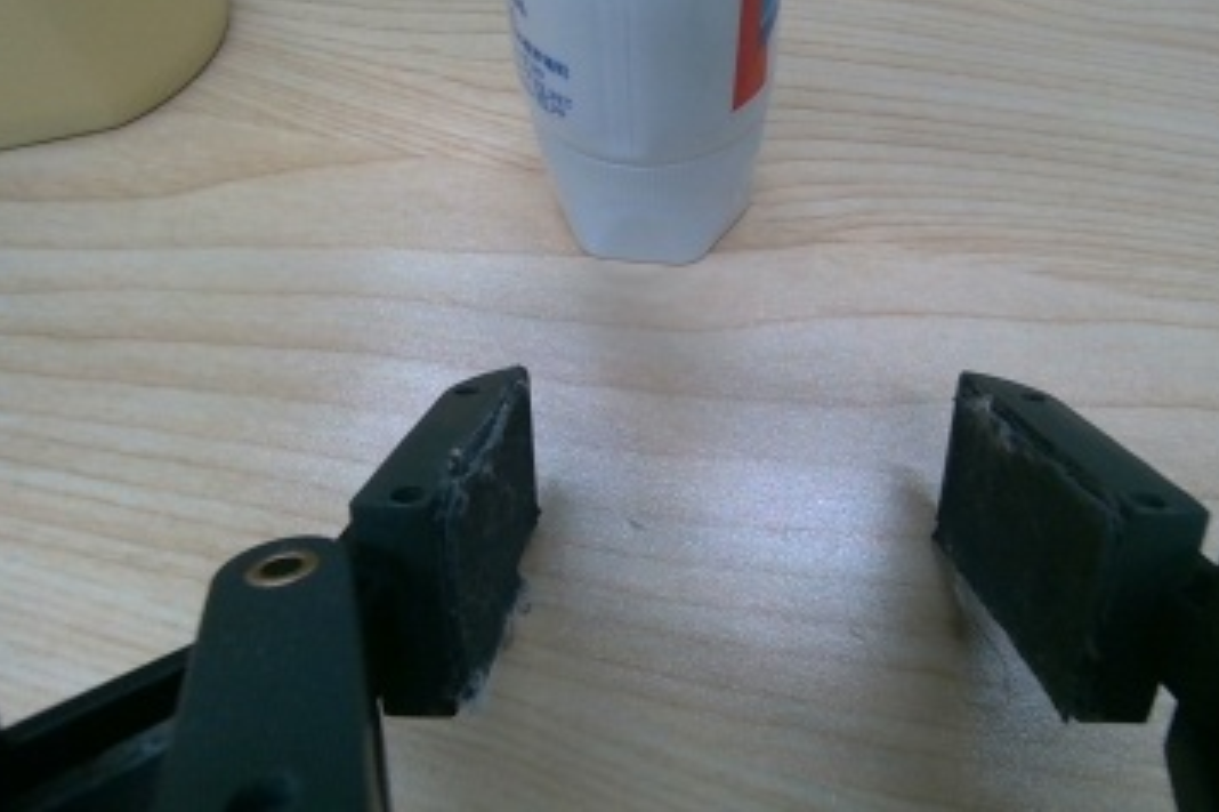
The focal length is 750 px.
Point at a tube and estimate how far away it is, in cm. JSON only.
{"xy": [648, 111], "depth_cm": 9.9}
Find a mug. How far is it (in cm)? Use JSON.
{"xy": [77, 59], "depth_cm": 13.1}
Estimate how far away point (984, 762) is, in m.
0.094
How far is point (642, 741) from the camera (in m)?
0.094
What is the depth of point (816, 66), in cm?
15.5
